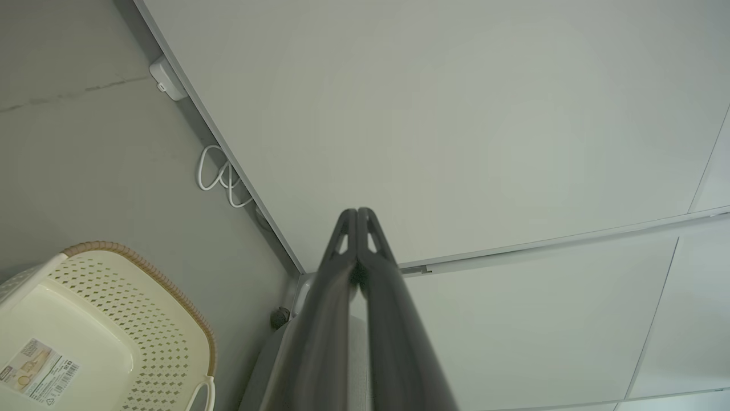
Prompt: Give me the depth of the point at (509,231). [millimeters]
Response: 820 millimeters.

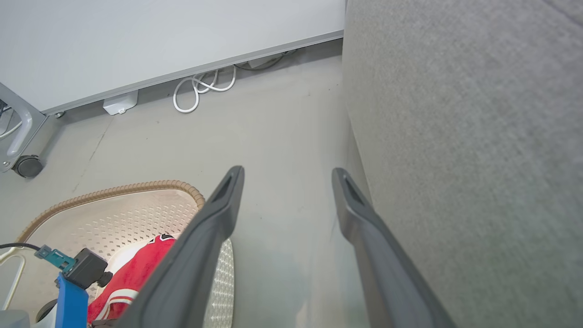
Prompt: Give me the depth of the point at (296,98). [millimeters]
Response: 567 millimeters.

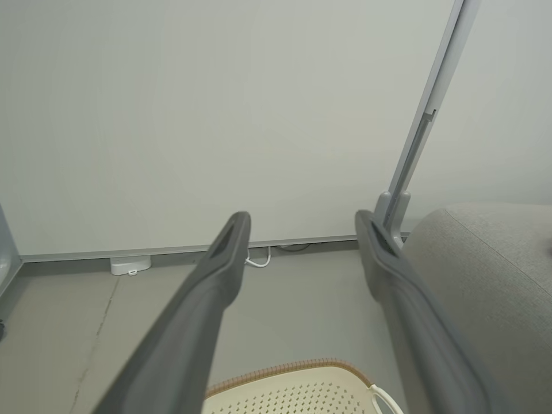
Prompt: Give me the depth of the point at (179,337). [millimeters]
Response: 65 millimeters.

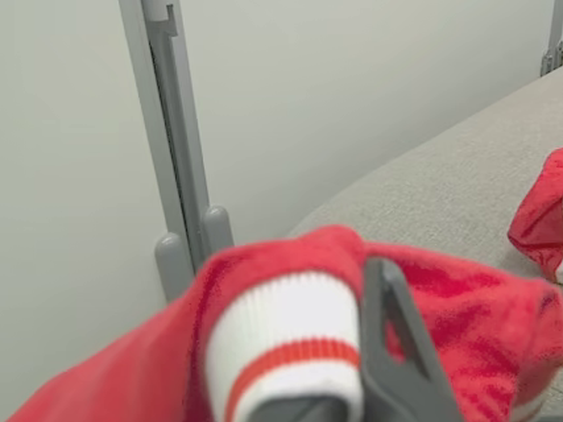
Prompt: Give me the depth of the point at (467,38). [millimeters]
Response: 1177 millimeters.

